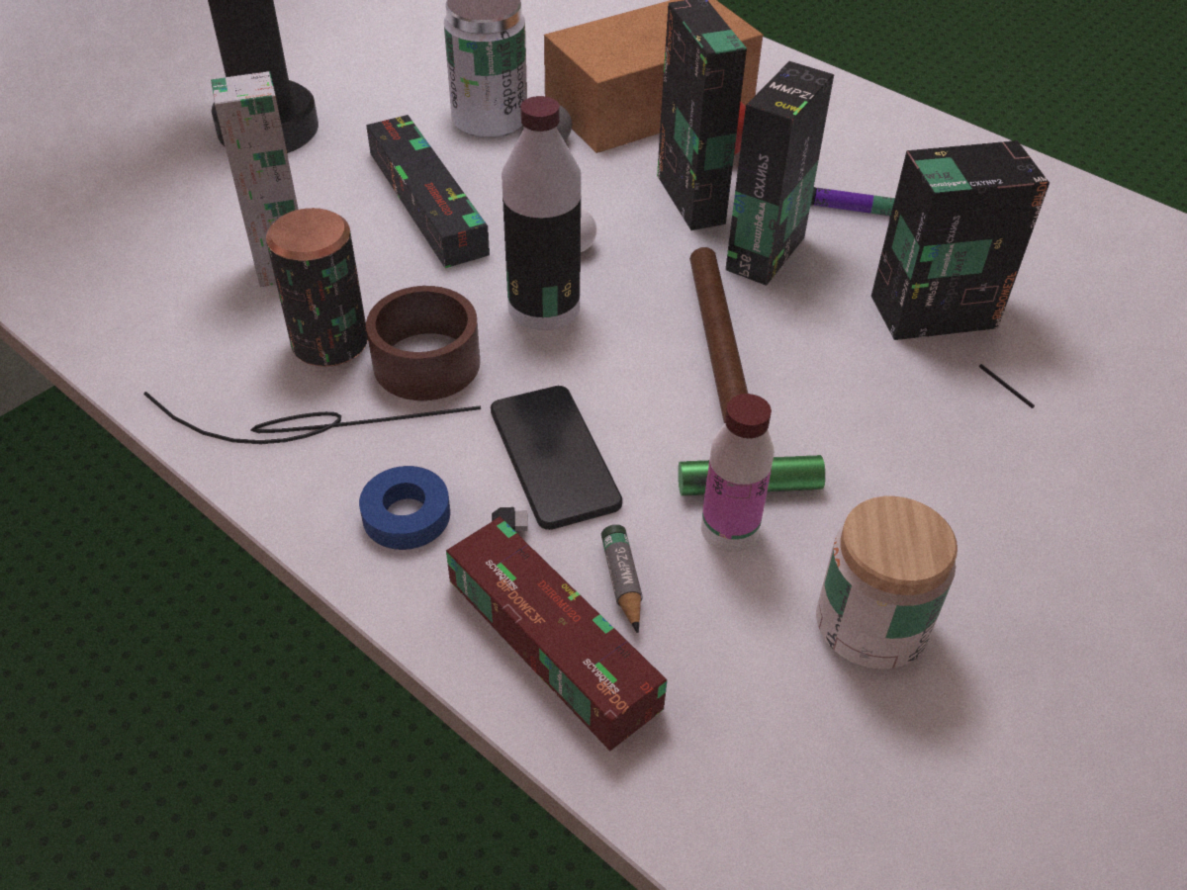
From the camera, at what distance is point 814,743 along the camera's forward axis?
2.510ft

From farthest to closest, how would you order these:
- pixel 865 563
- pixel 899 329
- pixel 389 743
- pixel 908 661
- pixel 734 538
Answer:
1. pixel 389 743
2. pixel 899 329
3. pixel 734 538
4. pixel 908 661
5. pixel 865 563

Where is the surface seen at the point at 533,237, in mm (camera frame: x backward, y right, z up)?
(-962, -49, 170)

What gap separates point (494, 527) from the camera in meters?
0.834

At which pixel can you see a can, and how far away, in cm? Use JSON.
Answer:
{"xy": [318, 286], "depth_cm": 93.2}

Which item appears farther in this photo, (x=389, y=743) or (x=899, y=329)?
(x=389, y=743)

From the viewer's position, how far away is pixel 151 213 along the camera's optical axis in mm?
1144

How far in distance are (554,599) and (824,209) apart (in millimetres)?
566

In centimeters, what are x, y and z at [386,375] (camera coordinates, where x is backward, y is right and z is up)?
(-96.6, -17.1, 5.7)

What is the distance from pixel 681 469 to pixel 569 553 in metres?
0.109

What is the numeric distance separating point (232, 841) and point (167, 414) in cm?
70.9

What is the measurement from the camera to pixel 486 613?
0.818 m

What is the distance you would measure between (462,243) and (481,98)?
20.8 cm

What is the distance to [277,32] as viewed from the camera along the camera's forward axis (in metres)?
1.160

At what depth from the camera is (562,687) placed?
2.526ft

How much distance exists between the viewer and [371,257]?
110.2 centimetres

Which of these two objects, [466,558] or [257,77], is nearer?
[466,558]

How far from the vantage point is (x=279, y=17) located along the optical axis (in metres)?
1.414
